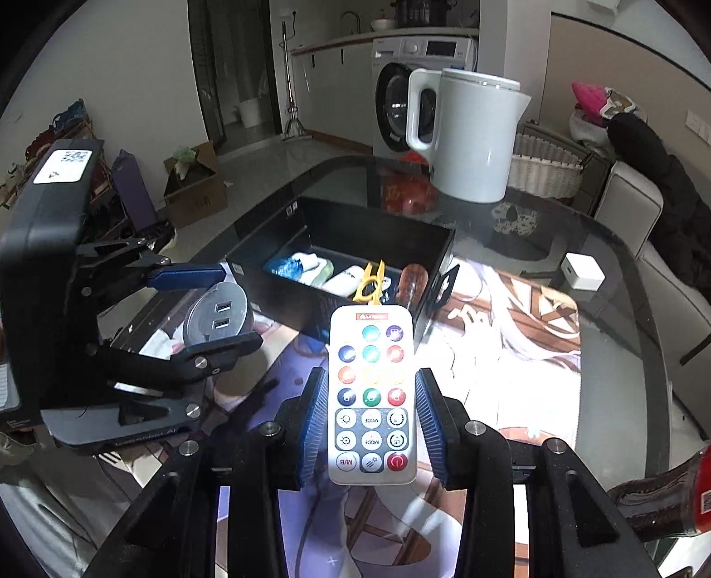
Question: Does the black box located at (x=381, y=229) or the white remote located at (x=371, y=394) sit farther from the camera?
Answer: The black box

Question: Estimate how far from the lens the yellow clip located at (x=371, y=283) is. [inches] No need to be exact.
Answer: 11 in

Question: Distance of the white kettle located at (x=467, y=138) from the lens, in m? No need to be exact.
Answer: 0.36 m

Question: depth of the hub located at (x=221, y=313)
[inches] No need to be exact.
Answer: 6 in

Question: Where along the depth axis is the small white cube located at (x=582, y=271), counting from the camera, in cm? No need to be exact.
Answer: 27 cm

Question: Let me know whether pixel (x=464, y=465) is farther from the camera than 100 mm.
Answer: No

